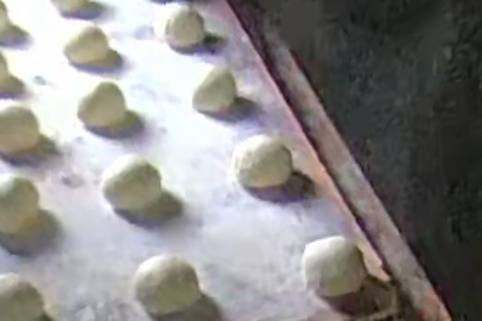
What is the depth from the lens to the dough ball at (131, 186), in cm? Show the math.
Opposite edges: (100, 183), (162, 183)
Real span parallel to the image plane ≈ 3.5 cm
Span in pixels = 162 − 100 = 62 px
Focal length ≈ 1010 px
Depth = focal length × real span / span in pixels = 1010 × 3.5 / 62 = 57.0 cm
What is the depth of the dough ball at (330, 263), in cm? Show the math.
Opposite edges: (301, 266), (365, 266)
Real span parallel to the image plane ≈ 3.2 cm
Span in pixels = 365 − 301 = 64 px
Depth = focal length × real span / span in pixels = 1010 × 3.2 / 64 = 50.5 cm
